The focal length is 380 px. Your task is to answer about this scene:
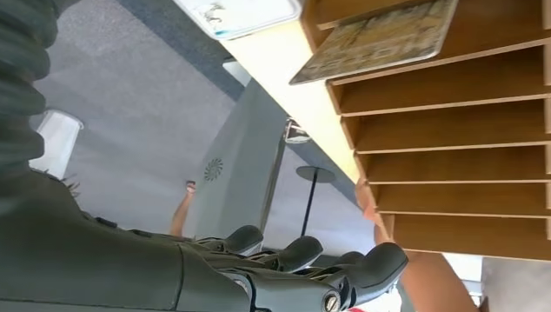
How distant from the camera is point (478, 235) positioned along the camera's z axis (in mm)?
235

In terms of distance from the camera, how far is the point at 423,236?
25.4cm

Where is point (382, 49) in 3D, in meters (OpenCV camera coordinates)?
(0.039, -0.039, 0.135)

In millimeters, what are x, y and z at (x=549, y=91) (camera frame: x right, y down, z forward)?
(117, -27, 154)

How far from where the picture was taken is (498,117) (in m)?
0.19

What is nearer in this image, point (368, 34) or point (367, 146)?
point (368, 34)

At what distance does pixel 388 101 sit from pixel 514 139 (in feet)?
0.21

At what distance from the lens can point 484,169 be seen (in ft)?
0.67

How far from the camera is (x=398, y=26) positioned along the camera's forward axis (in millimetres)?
149

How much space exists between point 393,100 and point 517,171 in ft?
0.25

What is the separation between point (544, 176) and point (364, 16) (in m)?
0.12

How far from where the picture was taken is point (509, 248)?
222mm

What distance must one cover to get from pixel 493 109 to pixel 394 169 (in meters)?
0.07

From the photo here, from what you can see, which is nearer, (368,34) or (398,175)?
(368,34)

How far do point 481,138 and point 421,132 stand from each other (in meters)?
0.03

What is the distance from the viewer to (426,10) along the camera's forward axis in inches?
5.92

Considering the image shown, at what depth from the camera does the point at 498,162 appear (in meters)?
0.20

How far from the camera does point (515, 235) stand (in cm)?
22.3

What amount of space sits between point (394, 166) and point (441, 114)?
4.6 cm

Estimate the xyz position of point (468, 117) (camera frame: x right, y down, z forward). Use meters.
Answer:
(0.103, -0.020, 0.195)
